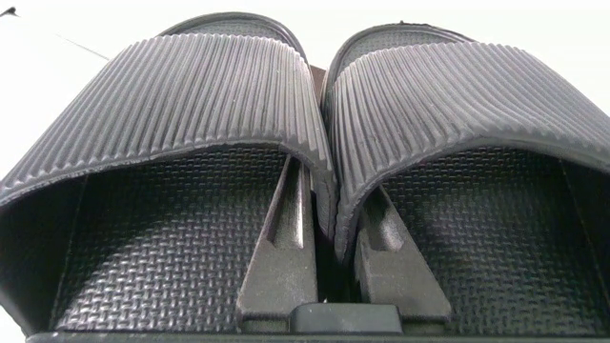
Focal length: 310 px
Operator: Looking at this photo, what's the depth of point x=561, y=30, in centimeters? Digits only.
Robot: 37.8
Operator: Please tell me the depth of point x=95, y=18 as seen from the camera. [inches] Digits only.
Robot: 16.5
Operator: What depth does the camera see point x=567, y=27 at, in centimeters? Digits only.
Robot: 37.6
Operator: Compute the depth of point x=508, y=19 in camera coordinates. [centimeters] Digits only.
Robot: 39.1
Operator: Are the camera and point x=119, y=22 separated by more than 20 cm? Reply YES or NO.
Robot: YES
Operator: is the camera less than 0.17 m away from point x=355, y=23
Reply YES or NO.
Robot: NO
